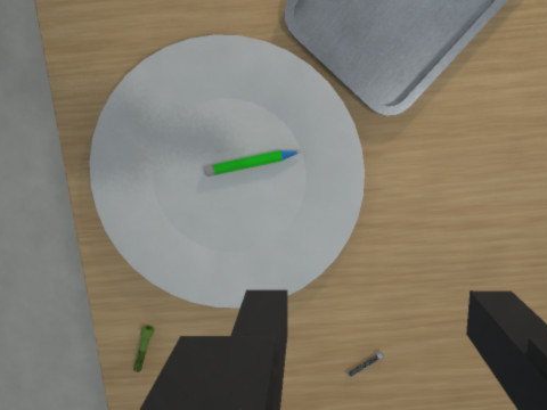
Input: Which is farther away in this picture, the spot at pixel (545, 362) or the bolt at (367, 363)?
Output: the bolt at (367, 363)
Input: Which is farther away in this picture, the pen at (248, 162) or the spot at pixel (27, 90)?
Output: the spot at pixel (27, 90)
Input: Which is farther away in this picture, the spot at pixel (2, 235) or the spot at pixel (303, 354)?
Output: the spot at pixel (2, 235)
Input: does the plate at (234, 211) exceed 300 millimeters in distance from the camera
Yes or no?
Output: yes
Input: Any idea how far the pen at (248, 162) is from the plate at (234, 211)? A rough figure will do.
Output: roughly 51 millimeters
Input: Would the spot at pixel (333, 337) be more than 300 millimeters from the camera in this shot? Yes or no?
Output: yes
